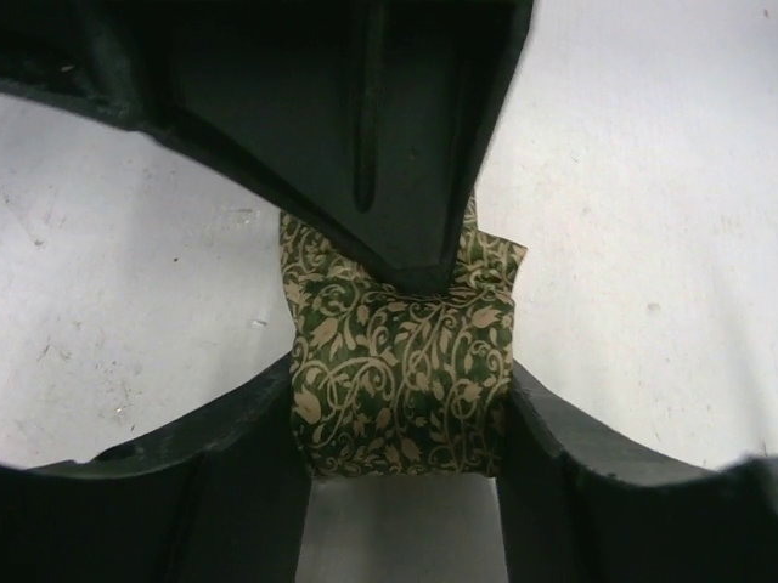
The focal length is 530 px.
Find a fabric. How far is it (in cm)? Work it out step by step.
Pixel: (401, 357)
Opposite edges: (294, 340), (510, 338)
Span in the image = √((510 − 294)² + (340 − 338)²) = 216 px
Real span ≈ 4.7 cm
Depth = focal length × real span / span in the image = 530 × 4.7 / 216 = 11.5 cm
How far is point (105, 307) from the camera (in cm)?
14.8
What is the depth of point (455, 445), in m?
0.11
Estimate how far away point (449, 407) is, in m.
0.11
